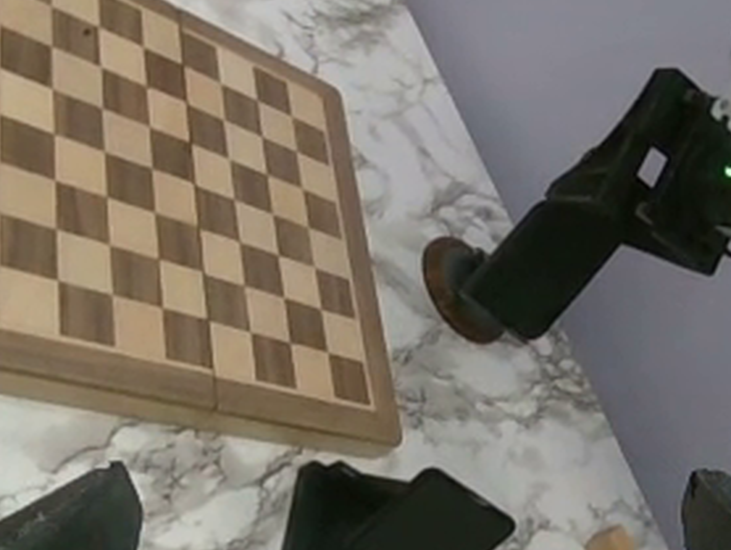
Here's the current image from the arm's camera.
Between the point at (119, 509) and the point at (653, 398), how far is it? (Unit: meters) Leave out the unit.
0.808

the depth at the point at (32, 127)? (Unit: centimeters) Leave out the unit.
56.3

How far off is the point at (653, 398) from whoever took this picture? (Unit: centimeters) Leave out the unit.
89.5

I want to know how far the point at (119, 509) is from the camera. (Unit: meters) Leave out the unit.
0.145

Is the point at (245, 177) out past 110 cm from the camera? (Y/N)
N.

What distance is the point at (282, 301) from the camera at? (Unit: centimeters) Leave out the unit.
62.9

